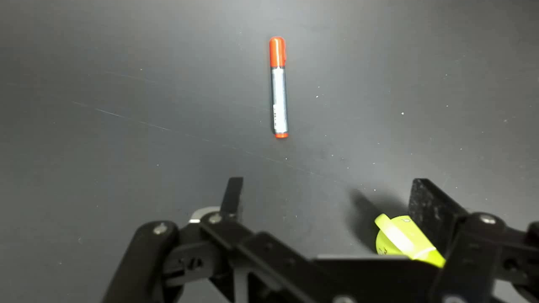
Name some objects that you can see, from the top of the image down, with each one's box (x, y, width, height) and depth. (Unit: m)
- red marker pen: [269, 37, 19, 101]; 0.400 m
- yellow-green plastic object: [375, 214, 70, 54]; 0.380 m

